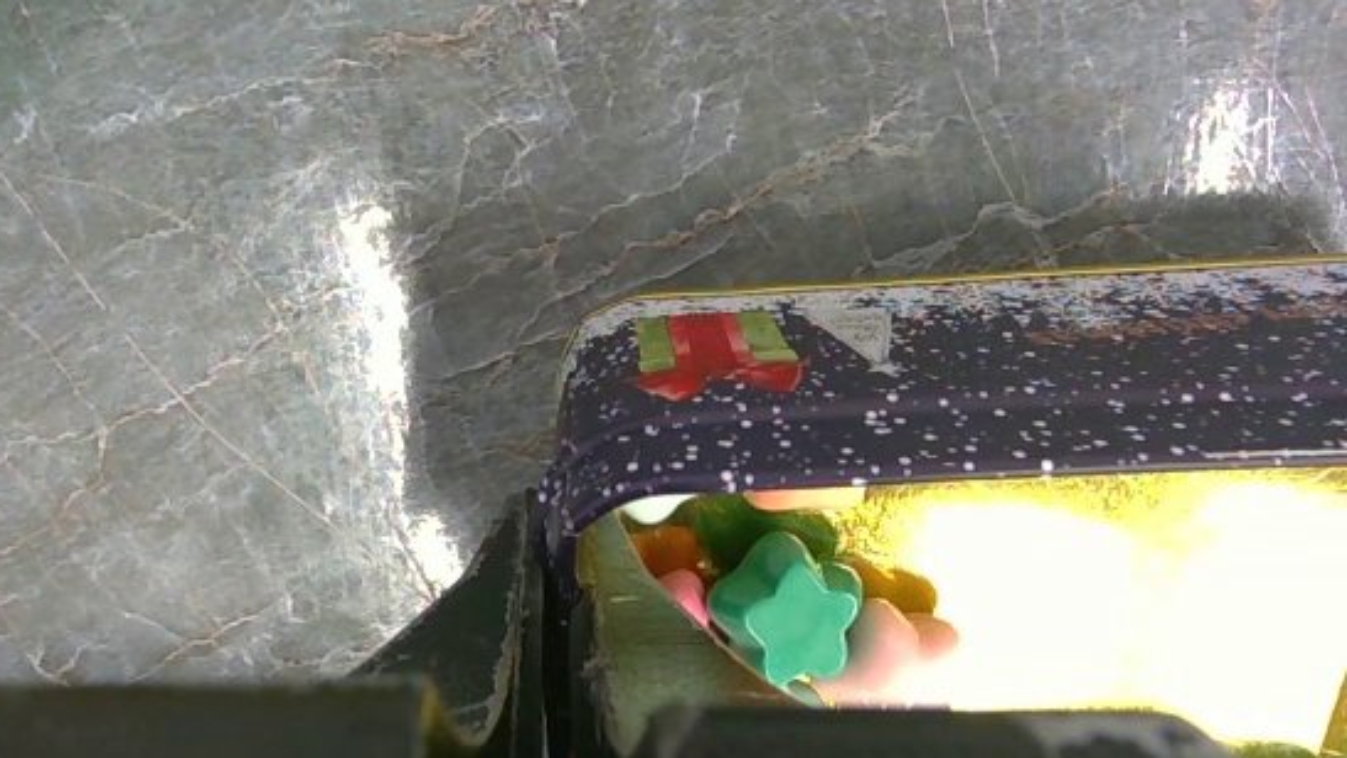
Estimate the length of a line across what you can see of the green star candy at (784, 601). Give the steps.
True size ≈ 2.4 cm
Edge pixels: (741, 558), (845, 663)
Size in the image = √((845 - 741)² + (663 - 558)²) = 148 px
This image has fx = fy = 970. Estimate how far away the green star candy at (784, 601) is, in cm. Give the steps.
Distance from the camera = focal length × true size / size in the image = 970 × 2.4 / 148 = 15.7 cm
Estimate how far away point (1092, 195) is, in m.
0.166
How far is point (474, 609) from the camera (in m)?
0.096
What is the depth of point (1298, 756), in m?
0.186
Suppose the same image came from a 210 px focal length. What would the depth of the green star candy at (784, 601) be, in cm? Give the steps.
Distance from the camera = focal length × true size / size in the image = 210 × 2.4 / 148 = 3.4 cm
